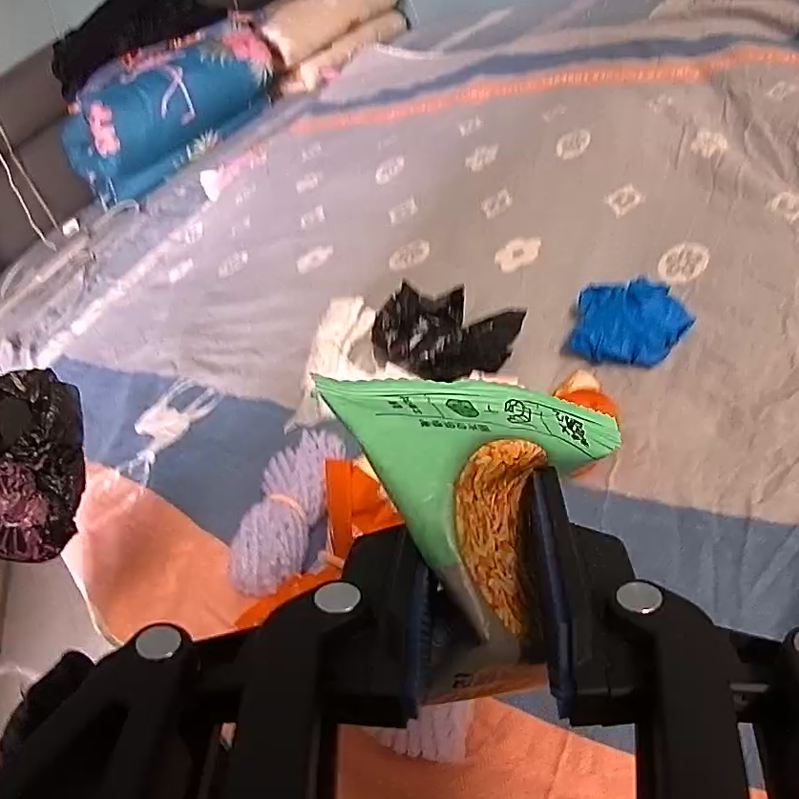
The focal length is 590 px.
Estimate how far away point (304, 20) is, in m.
1.647
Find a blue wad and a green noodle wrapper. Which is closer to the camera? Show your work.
Blue wad: pixel (627, 319), depth ≈ 38.2 cm
Green noodle wrapper: pixel (474, 452), depth ≈ 11.0 cm
Compare the depths: 11.0 < 38.2
Answer: green noodle wrapper
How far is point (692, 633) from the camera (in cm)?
6.9
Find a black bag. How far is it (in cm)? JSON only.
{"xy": [436, 328], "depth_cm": 44.6}
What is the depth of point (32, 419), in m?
0.197
